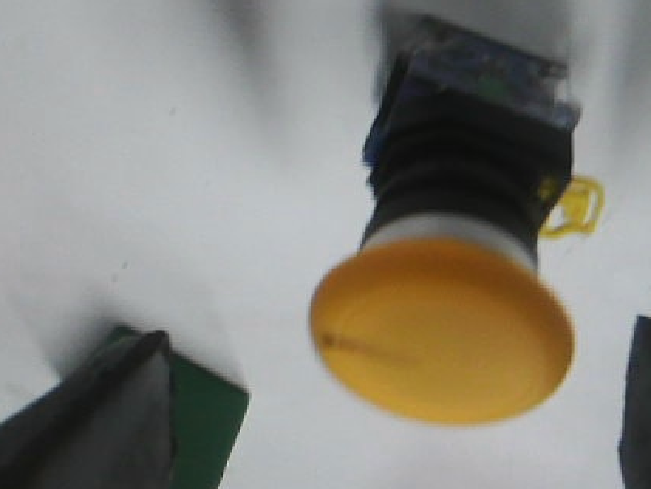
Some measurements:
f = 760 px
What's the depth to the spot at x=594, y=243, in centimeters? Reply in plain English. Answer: The z-distance from the camera to the spot at x=594, y=243 is 17.9 cm.
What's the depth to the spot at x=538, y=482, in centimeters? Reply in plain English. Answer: The z-distance from the camera to the spot at x=538, y=482 is 24.8 cm.
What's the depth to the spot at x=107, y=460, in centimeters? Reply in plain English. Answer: The z-distance from the camera to the spot at x=107, y=460 is 9.4 cm.
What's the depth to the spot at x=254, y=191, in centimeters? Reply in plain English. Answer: The z-distance from the camera to the spot at x=254, y=191 is 19.6 cm.
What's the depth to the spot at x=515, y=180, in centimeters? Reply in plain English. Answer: The z-distance from the camera to the spot at x=515, y=180 is 13.1 cm.
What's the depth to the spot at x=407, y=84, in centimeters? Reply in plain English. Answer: The z-distance from the camera to the spot at x=407, y=84 is 12.7 cm.
